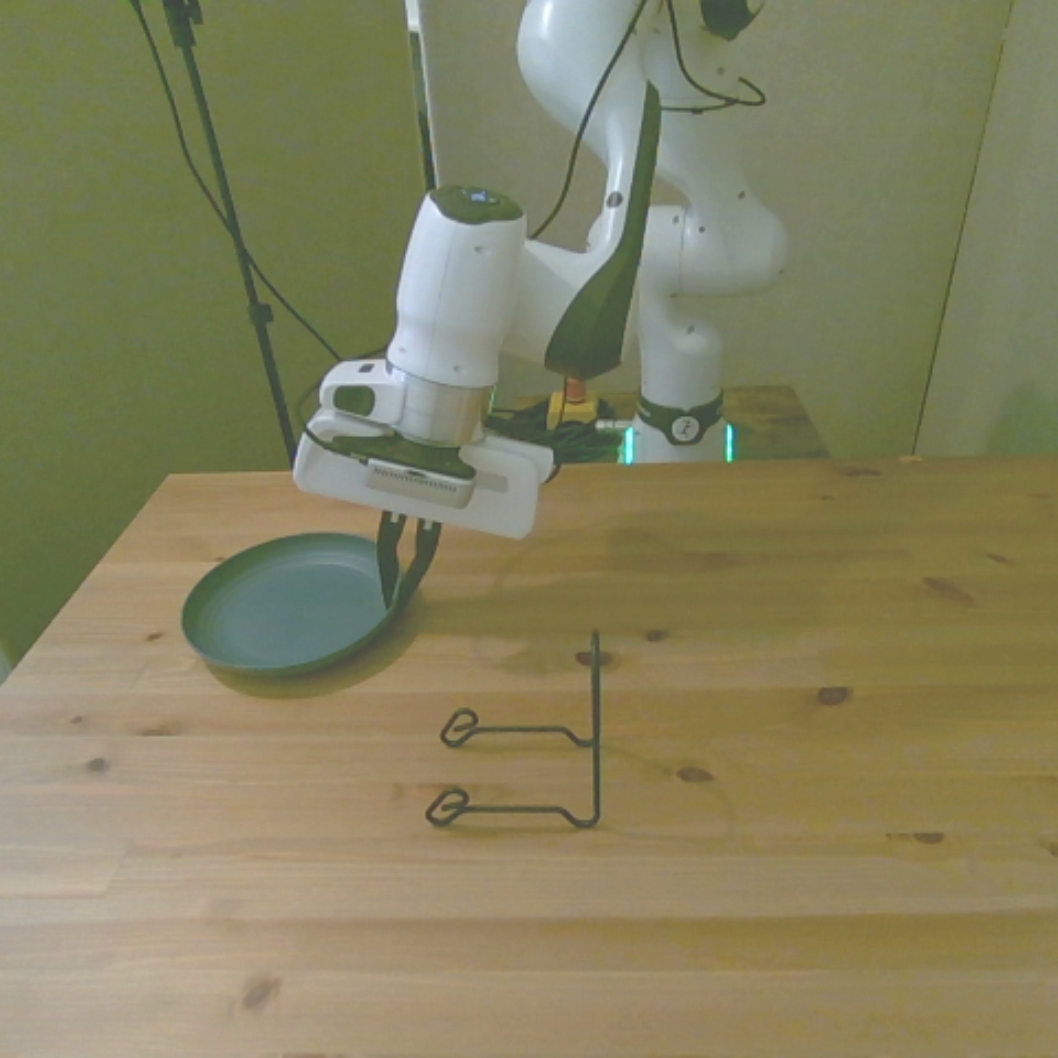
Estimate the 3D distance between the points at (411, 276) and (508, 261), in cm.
7.0
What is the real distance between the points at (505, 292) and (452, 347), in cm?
5.5
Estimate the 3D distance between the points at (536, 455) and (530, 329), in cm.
10.0
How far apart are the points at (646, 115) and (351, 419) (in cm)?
34.5
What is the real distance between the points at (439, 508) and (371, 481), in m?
0.059
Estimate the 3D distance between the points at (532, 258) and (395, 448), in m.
0.185
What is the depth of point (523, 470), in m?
0.690
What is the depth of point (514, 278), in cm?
62.3
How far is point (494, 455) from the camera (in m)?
0.685
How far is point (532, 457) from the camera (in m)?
0.693
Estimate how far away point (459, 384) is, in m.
0.635
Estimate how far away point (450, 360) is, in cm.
62.8
